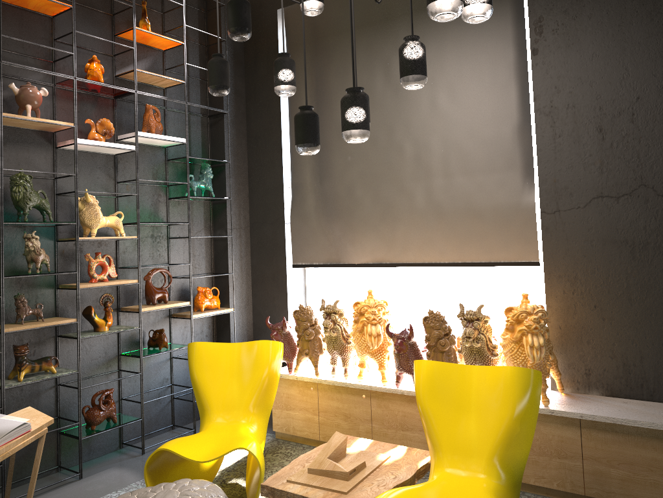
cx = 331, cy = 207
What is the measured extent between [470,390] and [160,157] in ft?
10.6

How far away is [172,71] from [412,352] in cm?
318

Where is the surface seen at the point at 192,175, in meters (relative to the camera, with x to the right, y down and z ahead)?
(-1.21, -0.28, 4.99)

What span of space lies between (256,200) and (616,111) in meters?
3.18

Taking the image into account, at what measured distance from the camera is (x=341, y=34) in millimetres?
4903

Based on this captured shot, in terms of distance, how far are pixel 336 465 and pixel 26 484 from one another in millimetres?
2278

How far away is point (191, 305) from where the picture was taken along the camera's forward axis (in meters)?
4.72

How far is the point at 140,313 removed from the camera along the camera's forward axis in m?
4.31

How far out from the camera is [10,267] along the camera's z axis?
3826 millimetres

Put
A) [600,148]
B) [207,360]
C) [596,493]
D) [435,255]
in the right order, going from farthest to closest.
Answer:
[435,255] > [207,360] > [600,148] > [596,493]

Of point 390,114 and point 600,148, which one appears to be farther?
point 390,114

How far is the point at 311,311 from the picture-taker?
4.32 metres

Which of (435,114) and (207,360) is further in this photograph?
(435,114)

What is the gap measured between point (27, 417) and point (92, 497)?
2.35 ft

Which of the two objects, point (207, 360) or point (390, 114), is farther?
point (390, 114)

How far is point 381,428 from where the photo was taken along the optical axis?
3.92m

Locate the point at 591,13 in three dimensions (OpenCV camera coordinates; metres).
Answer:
(1.62, -1.21, 3.58)

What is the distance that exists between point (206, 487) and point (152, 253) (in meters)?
2.36

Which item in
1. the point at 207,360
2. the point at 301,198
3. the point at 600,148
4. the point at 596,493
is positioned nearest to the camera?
the point at 596,493

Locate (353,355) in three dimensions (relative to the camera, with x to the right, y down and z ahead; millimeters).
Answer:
(171, 1129, 4389)

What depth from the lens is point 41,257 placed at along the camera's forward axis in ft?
12.3

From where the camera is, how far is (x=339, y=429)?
13.5 feet

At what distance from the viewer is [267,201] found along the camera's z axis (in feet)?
17.6
